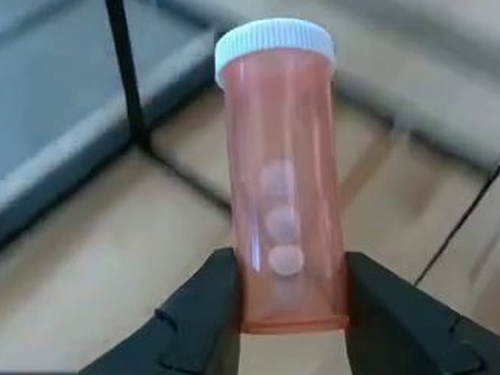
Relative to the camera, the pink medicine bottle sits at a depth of 10 cm.
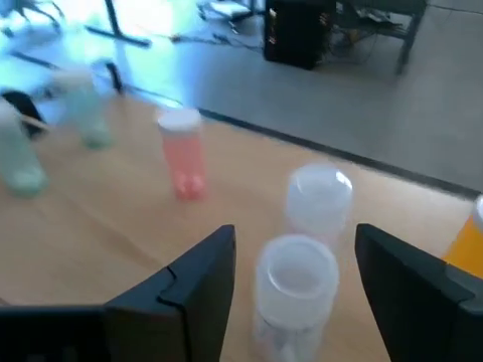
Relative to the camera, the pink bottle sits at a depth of 20 cm.
